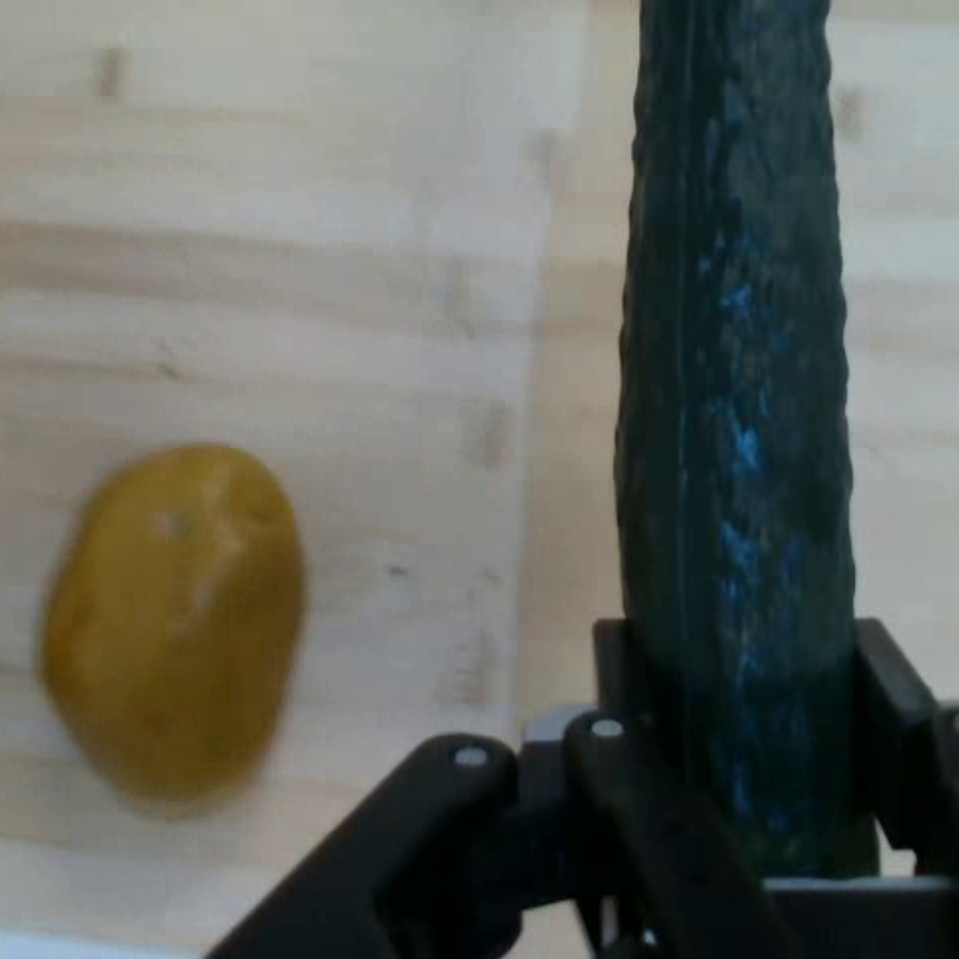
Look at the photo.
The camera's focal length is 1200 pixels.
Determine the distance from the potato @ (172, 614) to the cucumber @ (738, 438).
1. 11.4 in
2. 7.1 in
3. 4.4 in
2.
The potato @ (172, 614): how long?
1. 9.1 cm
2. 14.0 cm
1.
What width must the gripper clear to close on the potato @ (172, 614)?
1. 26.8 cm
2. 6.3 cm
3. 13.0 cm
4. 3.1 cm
2.
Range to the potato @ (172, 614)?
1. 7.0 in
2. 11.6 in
2.
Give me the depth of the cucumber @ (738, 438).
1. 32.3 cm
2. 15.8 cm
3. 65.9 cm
2.
